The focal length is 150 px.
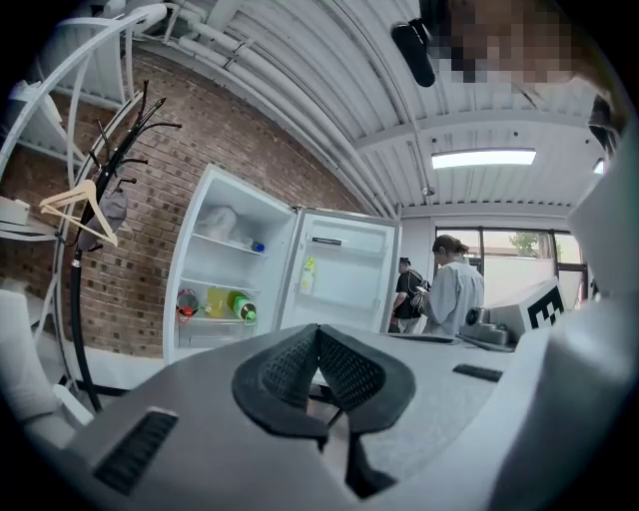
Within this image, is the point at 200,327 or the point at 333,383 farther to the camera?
the point at 200,327

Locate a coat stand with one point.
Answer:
[95,201]

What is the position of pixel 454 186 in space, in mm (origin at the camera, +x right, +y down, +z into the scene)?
(2257, -1117, 1909)

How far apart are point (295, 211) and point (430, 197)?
2.86 m

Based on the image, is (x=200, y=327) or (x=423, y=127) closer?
(x=200, y=327)

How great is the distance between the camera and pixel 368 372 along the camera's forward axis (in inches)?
2.41

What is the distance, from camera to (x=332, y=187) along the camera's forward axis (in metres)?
1.93

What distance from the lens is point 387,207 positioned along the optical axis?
2.43m

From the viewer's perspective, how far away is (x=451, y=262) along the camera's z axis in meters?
0.70

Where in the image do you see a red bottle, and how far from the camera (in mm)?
(187, 302), 512 mm

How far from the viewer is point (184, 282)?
616mm

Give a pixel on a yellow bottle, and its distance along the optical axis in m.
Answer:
(215, 302), 0.636 m

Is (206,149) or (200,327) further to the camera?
(206,149)

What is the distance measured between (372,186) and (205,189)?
6.848 feet

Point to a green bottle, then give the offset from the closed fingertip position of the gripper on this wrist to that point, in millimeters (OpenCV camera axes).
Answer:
(245,310), offset (-398, 250, 592)

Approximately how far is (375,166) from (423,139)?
0.79 metres

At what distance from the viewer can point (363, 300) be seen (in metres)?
0.60

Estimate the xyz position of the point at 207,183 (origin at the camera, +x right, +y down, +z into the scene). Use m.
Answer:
(-0.427, -0.262, 0.459)

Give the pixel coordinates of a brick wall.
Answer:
[151,191]

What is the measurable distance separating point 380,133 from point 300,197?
1251 mm

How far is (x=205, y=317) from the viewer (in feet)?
1.91

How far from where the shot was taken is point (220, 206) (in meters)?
0.71
